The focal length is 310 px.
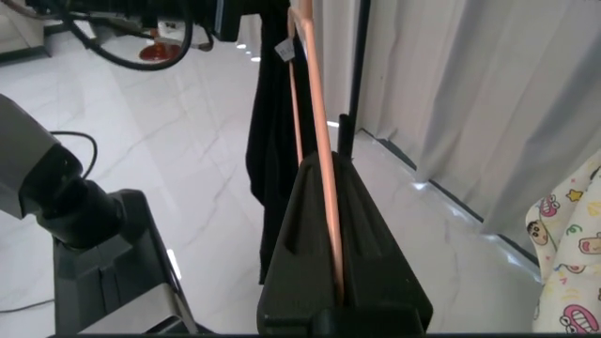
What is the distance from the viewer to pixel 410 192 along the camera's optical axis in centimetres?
157.0

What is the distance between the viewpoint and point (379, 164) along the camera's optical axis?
1727 millimetres

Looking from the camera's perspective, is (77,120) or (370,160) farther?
(77,120)

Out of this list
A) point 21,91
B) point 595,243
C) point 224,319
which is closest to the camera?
point 595,243

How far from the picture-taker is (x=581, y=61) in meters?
0.901

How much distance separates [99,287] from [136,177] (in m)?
1.474

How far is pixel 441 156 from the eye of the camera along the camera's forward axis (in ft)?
4.876

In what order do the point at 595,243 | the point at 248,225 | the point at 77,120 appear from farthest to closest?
the point at 77,120, the point at 248,225, the point at 595,243

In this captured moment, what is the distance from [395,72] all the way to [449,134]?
0.428 m

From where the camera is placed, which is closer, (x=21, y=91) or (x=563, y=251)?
(x=563, y=251)

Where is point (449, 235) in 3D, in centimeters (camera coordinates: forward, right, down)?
(138.4, 69.1, 29.5)

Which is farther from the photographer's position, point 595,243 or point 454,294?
point 454,294

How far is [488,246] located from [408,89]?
0.835 m

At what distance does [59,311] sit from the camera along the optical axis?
40.7cm

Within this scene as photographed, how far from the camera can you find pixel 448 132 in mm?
1425

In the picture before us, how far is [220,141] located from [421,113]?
47.23 inches

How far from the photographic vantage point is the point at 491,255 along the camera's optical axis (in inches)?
51.21

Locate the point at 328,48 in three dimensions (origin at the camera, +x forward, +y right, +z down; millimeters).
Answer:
(1748, 172, -708)

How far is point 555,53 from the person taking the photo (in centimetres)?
96.4

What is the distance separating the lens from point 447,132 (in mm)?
1427

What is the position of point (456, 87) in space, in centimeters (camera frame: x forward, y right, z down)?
(128.8, 67.7, -35.6)

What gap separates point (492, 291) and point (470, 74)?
0.878 metres

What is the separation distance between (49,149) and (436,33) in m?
1.418
